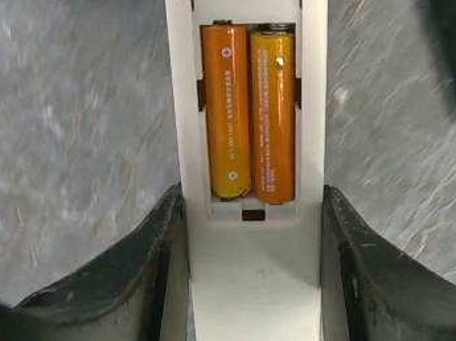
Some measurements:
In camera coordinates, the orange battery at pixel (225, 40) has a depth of 12 cm.
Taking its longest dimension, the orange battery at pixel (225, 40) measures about 4 cm.
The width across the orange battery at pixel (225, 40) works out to 1 cm.
